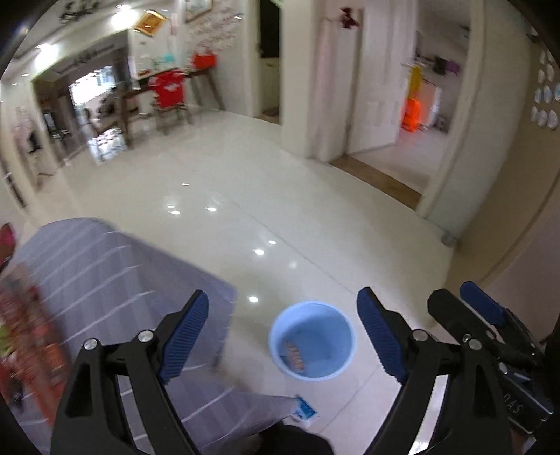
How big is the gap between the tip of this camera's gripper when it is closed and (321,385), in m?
0.75

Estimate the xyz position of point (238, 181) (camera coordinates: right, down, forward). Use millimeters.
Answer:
(-301, -393, 1463)

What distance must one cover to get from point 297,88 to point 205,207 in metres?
1.02

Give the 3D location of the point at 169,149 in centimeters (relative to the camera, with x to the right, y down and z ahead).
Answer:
(-116.3, -90.8, 188.8)

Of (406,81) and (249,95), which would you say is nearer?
(406,81)

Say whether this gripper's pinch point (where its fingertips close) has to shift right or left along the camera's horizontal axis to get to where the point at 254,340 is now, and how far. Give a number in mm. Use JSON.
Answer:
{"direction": "left", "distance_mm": 108}

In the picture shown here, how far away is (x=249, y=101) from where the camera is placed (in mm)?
2228

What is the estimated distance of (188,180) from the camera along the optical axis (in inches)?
59.03

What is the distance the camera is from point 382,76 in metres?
1.25

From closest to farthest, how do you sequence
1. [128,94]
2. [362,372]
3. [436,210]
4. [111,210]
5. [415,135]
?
1. [362,372]
2. [436,210]
3. [111,210]
4. [128,94]
5. [415,135]

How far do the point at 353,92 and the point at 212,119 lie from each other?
1903 millimetres

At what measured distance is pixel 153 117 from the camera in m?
2.89

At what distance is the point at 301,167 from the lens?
5.133 feet

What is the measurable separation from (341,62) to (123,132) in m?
2.71

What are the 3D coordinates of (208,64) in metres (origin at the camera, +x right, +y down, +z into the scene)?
(-0.999, -2.365, 2.119)

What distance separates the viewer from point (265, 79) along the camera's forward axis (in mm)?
2165

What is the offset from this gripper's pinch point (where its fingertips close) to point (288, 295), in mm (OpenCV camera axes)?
(33, 220, 775)

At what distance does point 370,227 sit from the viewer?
114.7cm

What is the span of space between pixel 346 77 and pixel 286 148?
2.616 feet

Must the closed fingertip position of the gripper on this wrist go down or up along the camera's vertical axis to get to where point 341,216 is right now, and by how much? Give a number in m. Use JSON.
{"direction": "up", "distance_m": 0.152}

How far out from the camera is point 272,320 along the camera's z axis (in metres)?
0.83

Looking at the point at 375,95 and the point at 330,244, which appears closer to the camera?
the point at 330,244

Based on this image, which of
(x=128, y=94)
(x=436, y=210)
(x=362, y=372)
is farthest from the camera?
(x=128, y=94)

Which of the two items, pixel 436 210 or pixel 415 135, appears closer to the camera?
pixel 436 210

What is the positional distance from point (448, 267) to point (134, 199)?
2199 millimetres

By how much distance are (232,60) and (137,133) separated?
5.750ft

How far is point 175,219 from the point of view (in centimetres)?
122.7
